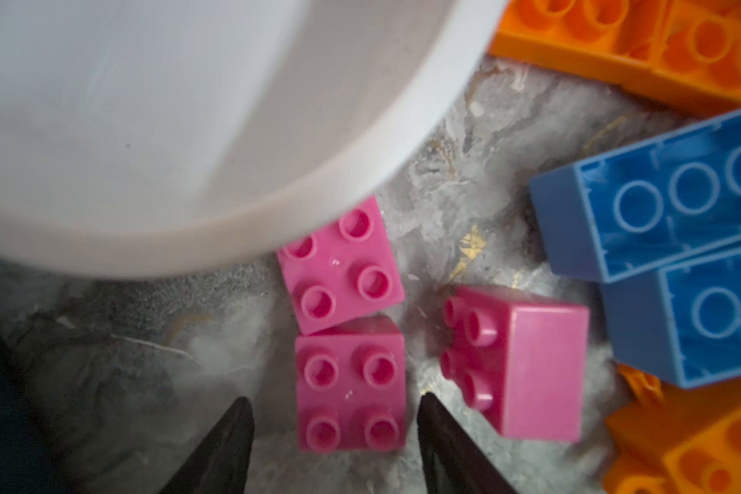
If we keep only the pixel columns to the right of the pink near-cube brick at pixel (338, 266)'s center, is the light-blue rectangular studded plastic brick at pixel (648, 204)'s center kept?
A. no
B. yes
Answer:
B
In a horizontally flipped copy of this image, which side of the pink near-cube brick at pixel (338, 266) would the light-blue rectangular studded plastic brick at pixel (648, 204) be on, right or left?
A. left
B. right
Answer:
A
